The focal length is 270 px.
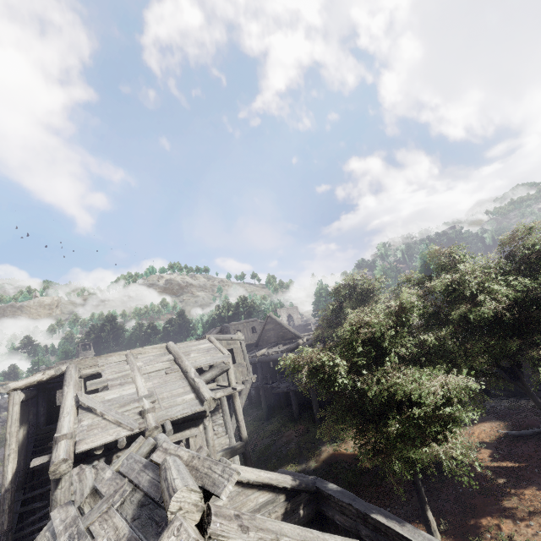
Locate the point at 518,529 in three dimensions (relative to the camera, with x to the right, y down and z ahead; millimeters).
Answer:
(7402, 7730, 8070)

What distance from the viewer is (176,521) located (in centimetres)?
314

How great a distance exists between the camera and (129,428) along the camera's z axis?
9.30 m

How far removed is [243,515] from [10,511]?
1391cm

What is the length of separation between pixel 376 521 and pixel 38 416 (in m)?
18.1

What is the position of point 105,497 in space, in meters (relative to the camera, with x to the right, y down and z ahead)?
(-3.09, 4.24, 5.06)

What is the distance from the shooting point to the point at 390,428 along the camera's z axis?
25.4ft

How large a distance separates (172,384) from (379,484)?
34.4 feet

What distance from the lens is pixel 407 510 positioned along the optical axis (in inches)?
404

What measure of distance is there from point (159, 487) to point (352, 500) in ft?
18.7

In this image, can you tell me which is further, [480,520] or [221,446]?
[221,446]

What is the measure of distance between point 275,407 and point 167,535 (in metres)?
25.7

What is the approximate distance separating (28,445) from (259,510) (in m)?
14.3

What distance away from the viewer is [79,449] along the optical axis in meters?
8.45

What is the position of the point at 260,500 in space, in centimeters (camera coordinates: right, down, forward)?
(-28, 667, 786)

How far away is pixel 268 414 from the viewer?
24.2 meters

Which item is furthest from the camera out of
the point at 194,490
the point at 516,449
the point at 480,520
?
the point at 516,449

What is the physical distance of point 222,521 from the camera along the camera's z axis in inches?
129

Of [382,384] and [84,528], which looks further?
[382,384]

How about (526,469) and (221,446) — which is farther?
(221,446)

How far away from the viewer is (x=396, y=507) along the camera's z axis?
10609mm

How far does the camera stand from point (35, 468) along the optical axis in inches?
527

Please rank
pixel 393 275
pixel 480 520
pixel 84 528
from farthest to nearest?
pixel 393 275
pixel 480 520
pixel 84 528
